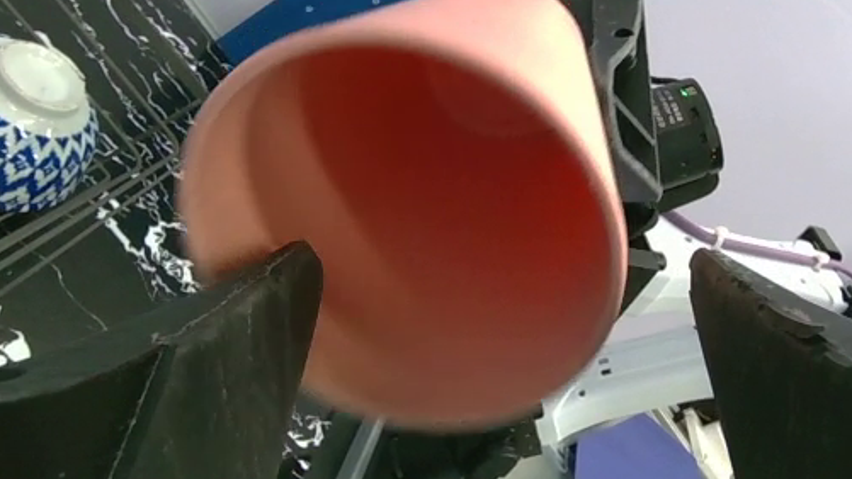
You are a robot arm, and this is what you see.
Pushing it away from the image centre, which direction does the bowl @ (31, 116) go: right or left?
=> left
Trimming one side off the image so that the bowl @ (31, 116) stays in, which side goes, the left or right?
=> right
